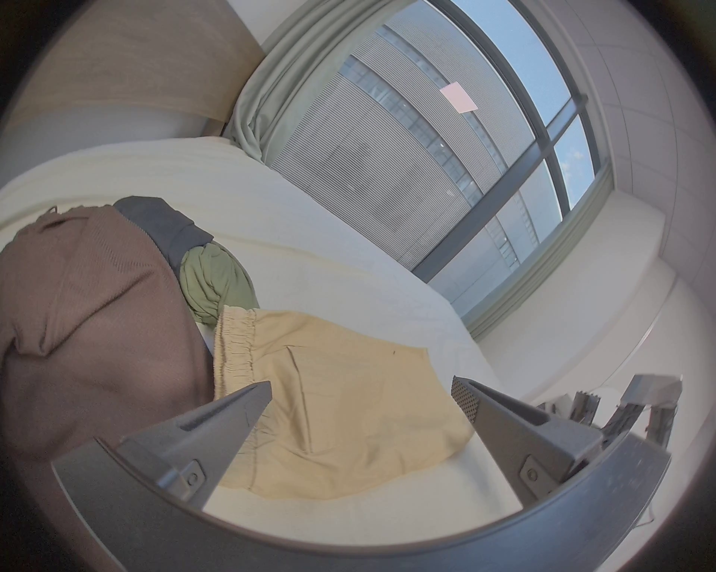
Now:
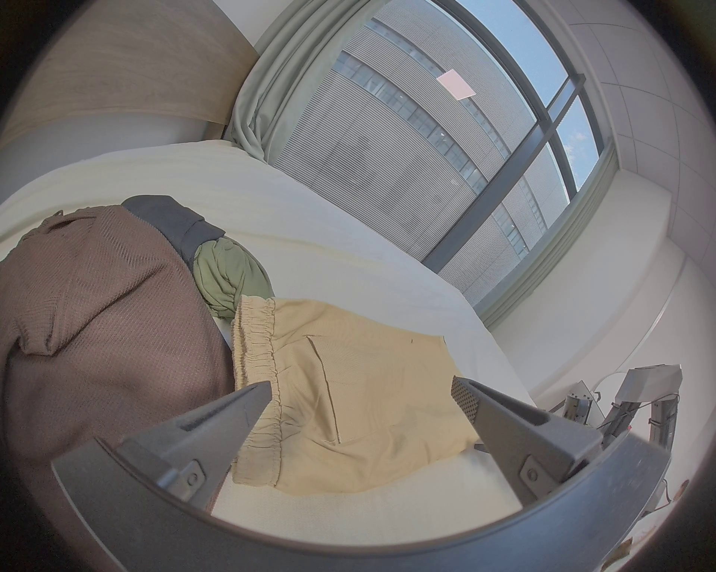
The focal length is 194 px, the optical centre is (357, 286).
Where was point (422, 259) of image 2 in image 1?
[412, 268]
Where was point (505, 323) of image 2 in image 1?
[493, 334]
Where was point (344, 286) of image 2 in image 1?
[331, 294]
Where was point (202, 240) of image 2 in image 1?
[189, 246]
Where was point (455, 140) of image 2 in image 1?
[453, 151]
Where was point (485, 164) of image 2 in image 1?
[481, 176]
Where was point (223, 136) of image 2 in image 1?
[222, 134]
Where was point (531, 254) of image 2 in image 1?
[522, 267]
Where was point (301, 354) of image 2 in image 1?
[279, 365]
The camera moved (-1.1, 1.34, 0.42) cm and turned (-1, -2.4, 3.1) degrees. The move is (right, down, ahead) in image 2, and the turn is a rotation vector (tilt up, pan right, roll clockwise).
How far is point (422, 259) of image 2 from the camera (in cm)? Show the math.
In image 1: (412, 268)
Lens distortion: small
Corrected for the turn = (412, 268) rotated by (1, 2.4, -3.1) degrees = (420, 261)
Disparity in x = 420 - 422 = -2 px, too small to triangulate
Depth by eye: about 152.0 cm
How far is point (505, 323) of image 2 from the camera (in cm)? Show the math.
In image 1: (493, 334)
Lens distortion: too large to triangulate
Depth by eye: about 171.3 cm
